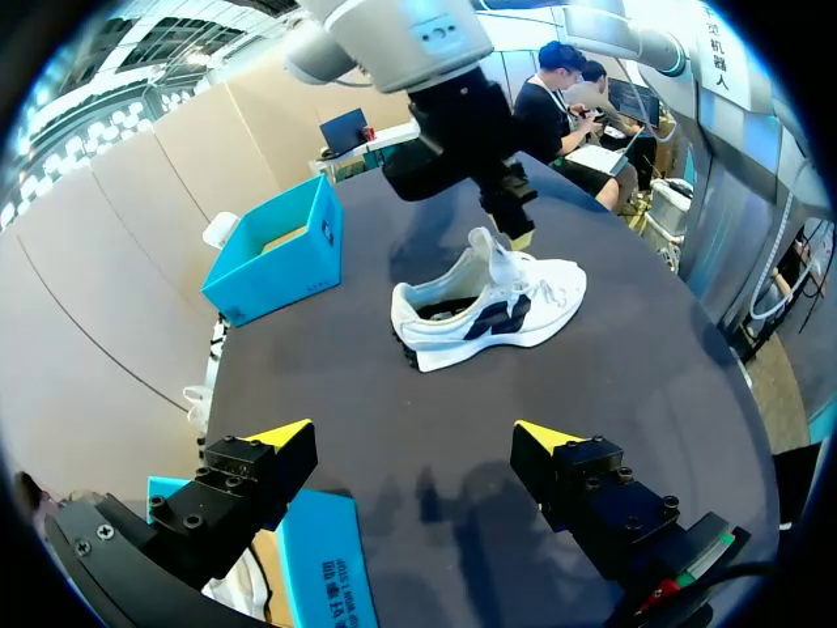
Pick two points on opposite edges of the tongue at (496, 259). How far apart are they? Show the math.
Physical size ~ 7.6 cm
Opposite edges: (475, 227), (510, 281)
Size in pixels = sqrt((510 - 475)**2 + (281 - 227)**2) = 64 px
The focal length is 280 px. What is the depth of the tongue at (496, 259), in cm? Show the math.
Depth = focal length * physical size / size in pixels = 280 * 7.6 / 64 = 33.2 cm
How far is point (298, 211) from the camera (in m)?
0.757
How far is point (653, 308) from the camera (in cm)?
32.9
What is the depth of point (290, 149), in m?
2.066
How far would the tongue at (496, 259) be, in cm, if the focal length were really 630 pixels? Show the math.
Depth = focal length * physical size / size in pixels = 630 * 7.6 / 64 = 74.8 cm
